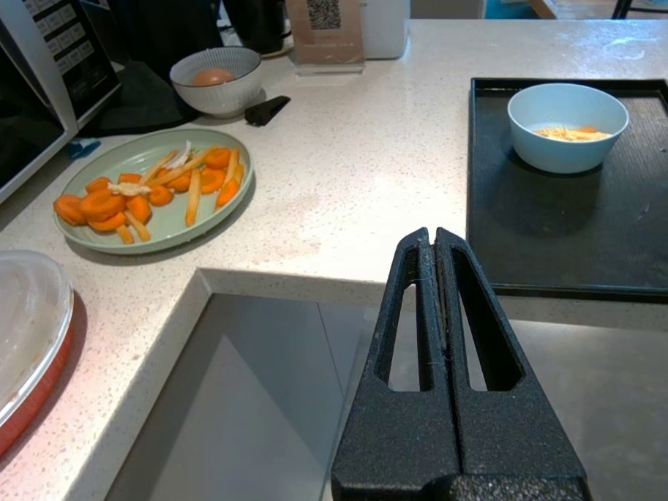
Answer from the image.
Q: What does the pale blue-white dish at pixel [557, 103] measure across? (in metres) Digits only.
A: 0.121
Q: Give me the range from the camera to the pale blue-white dish at pixel [557, 103]. (in metres) Digits only.
A: 0.534
Q: What distance is the tray at pixel [629, 231] from the camera at? (in metres) Digits only.
A: 0.441
